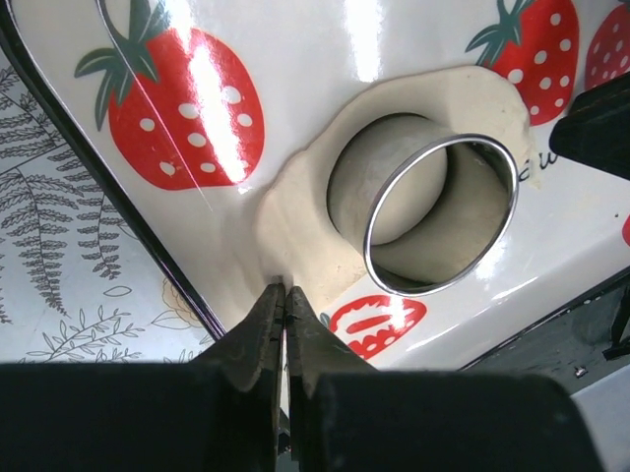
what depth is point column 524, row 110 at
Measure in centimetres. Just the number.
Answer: 17.4
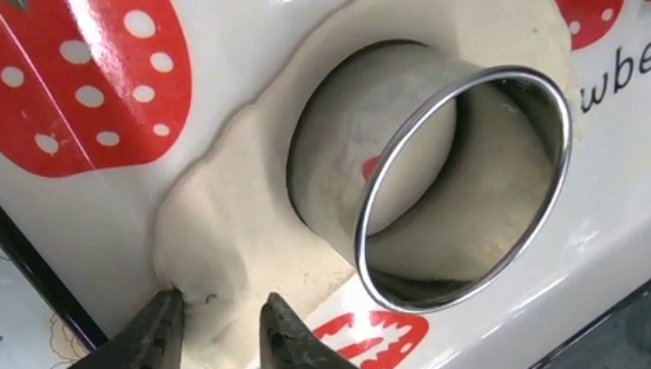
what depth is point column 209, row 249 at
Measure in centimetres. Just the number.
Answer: 14.4
